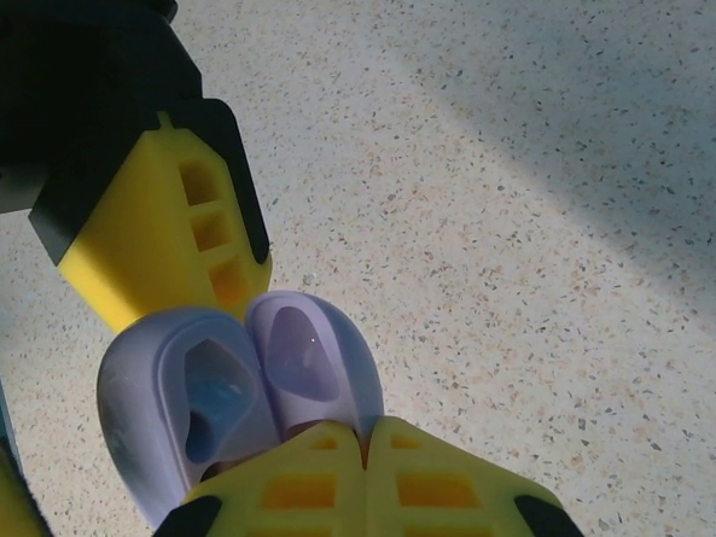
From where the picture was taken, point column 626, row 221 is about 8.6in away.
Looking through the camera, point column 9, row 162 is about 4.2in away.
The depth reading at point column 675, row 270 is 8.1in.
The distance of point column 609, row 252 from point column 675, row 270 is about 1.1in.
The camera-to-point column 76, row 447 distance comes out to 13.7in.
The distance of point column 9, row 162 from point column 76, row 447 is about 12.4in.
